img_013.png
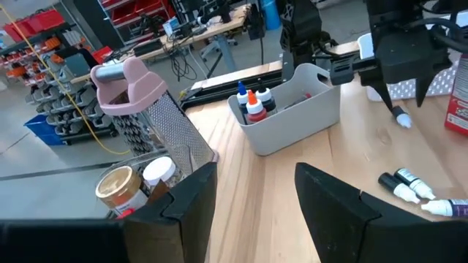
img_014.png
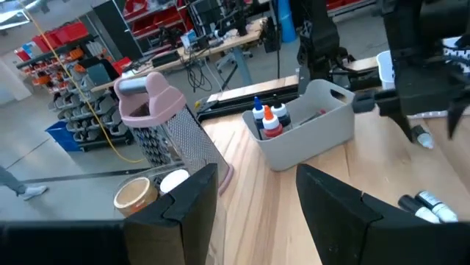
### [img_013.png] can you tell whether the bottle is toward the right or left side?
Right

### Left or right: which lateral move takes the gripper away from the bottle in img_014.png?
Left

